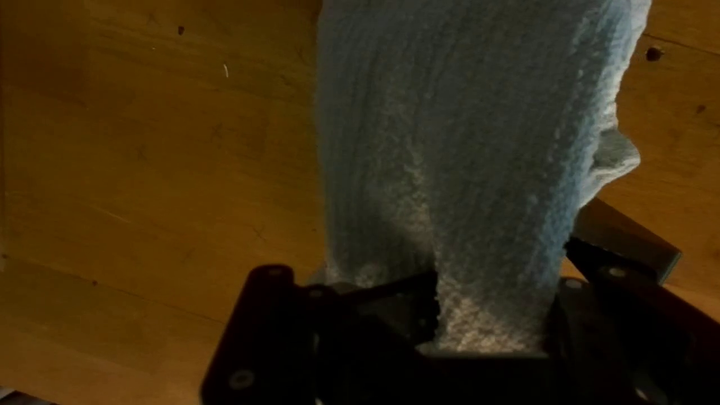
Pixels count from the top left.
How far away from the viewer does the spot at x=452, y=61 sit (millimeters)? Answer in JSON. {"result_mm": 118}
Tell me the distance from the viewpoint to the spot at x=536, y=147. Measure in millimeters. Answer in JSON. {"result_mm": 110}
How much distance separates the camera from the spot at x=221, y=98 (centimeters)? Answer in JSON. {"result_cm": 30.6}
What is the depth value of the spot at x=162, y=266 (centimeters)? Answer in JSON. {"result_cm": 35.5}
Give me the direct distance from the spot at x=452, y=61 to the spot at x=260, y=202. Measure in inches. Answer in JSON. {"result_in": 9.4}
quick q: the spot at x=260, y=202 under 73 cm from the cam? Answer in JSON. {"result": true}
